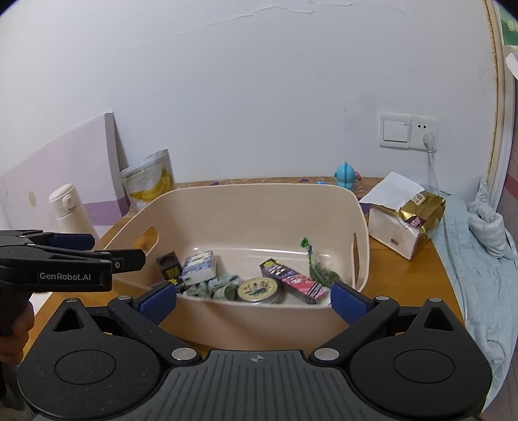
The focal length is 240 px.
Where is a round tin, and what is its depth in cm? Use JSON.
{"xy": [256, 290], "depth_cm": 30.1}
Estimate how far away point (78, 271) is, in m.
0.12
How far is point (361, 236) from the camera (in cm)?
23.8
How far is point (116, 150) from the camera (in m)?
0.68
